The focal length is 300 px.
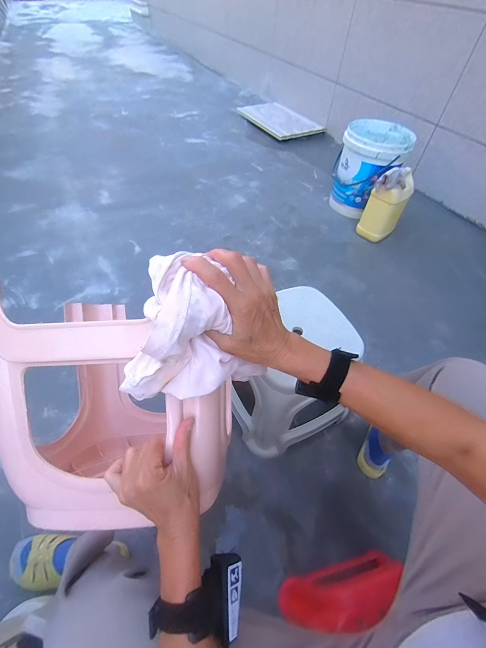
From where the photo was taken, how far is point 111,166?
160.5cm

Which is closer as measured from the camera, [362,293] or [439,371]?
[439,371]

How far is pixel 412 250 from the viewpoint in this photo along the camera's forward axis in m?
1.289

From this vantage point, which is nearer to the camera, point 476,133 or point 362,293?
point 362,293

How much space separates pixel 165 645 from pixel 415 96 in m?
2.059

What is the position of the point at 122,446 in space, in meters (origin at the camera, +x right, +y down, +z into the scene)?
(-0.231, 0.235, 0.572)

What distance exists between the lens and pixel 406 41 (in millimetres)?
1393

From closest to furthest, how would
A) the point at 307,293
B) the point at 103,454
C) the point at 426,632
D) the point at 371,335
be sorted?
the point at 426,632 → the point at 103,454 → the point at 307,293 → the point at 371,335

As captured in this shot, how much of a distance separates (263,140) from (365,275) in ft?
4.197

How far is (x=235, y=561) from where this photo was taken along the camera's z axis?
1.100 ft

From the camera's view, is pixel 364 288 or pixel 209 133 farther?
pixel 209 133

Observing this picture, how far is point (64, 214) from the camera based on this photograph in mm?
1343

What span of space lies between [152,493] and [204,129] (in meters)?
2.246

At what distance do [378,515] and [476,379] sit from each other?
1.479 feet

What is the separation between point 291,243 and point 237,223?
271 mm

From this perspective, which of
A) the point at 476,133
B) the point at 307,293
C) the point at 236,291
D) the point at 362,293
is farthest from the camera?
the point at 476,133

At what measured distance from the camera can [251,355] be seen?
32.2 cm

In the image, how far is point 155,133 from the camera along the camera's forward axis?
191.7cm

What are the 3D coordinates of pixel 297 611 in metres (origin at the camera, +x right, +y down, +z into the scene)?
(0.096, 0.500, 0.518)

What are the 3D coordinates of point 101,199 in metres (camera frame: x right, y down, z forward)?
(-0.683, -0.602, 1.440)

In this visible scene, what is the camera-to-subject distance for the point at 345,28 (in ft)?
5.323

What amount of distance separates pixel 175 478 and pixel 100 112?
2.535 metres

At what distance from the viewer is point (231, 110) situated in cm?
221.4
